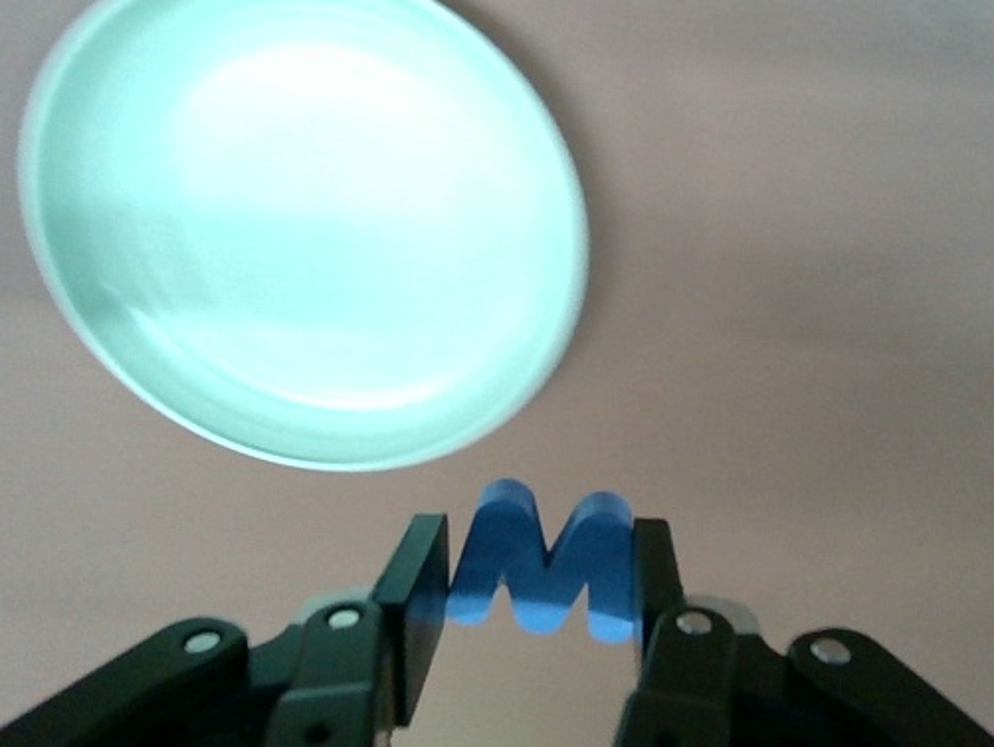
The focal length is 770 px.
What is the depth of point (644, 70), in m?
0.279
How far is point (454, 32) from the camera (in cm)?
25.2
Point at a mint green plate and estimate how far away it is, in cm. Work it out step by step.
Pixel: (305, 205)
Opposite edges: (24, 211), (583, 211)
Size in pixels = 583 − 24 = 559 px
True size ≈ 19.8 cm
Depth = focal length × true size / size in pixels = 770 × 19.8 / 559 = 27.3 cm
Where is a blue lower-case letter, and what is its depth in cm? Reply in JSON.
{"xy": [503, 551], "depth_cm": 14.6}
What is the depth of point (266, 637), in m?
0.399
